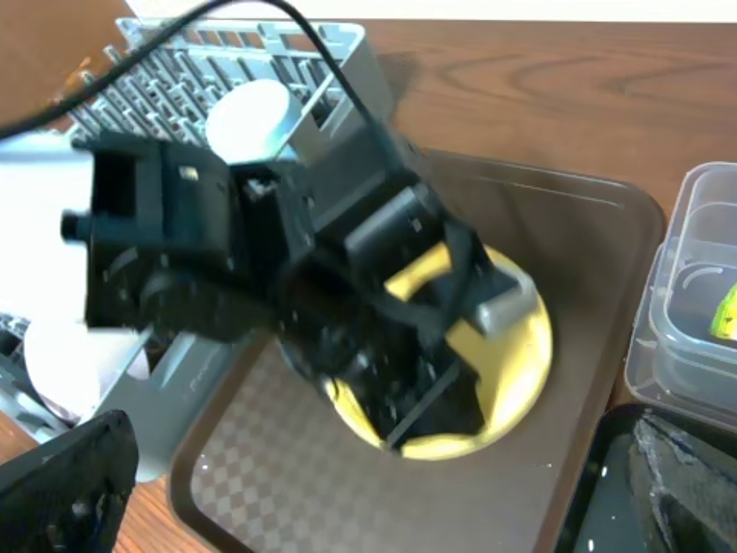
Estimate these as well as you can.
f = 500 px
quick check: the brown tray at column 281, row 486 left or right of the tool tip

left

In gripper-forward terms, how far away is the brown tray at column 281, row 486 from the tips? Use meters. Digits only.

0.215

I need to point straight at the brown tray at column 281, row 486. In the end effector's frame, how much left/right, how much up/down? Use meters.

0.075 left / 0.244 down

